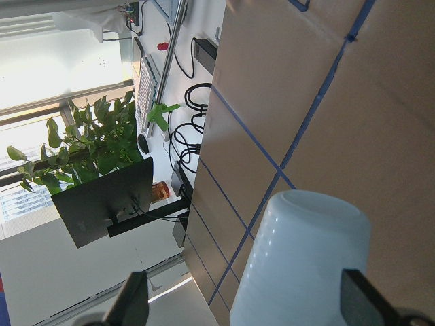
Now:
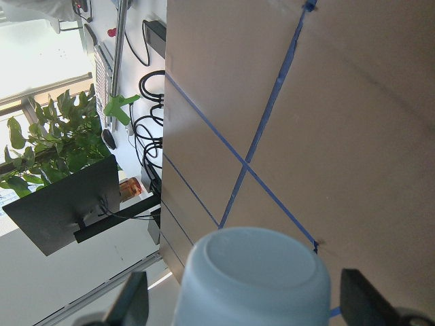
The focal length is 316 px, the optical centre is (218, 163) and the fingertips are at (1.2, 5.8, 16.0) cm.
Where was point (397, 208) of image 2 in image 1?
[417, 212]
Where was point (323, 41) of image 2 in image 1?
[360, 67]
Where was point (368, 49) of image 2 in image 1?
[398, 76]
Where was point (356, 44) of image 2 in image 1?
[388, 71]
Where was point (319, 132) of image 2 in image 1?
[351, 143]
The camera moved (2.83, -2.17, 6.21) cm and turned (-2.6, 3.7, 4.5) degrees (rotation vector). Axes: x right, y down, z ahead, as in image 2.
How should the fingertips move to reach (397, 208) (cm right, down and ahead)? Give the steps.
Match in image 1: (417, 212)
Lens distortion: small
With the camera's turn undone = (417, 212) rotated by (2.6, -3.7, -4.5) degrees = (391, 182)
Disparity in y = 182 - 208 = -26 px
Pixels from centre = 182 - 163 = 19 px
Depth = (focal length * move down - pixels from centre * move ahead) / disparity = (316 * (-2.17) - 19 * 6.21) / (-26) = (-685.72 - 117.99) / (-26) = -803.71 / (-26) = 30.9 cm
Right of the camera = (x - centre x) * depth / focal length = (397 - 218) * 30.9 / 316 = 17.5 cm
Down from the camera = (y - centre y) * depth / focal length = (208 - 163) * 30.9 / 316 = 4.4 cm
From the fingertips = (right, down, depth) - fingertips = (17.5, 4.4, 30.9) - (1.2, 5.8, 16.0) = (16.3, -1.4, 14.9) cm
Between the fingers? no
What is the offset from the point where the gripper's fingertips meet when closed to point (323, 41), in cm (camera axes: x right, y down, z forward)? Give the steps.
Match in image 1: (360, 67)
Lens distortion: small
With the camera's turn undone = (360, 67) rotated by (2.6, -3.7, -4.5) degrees = (330, 44)
Disparity in x = 330 - 323 = 7 px, too small to triangulate
Depth ~ 29.4 cm
Right of the camera = (x - centre x) * depth / focal length = (323 - 218) * 29.4 / 316 = 9.8 cm
Down from the camera = (y - centre y) * depth / focal length = (41 - 163) * 29.4 / 316 = -11.4 cm
From the fingertips = (right, down, depth) - fingertips = (9.8, -11.4, 29.4) - (1.2, 5.8, 16.0) = (8.6, -17.2, 13.4) cm
Between the fingers? no
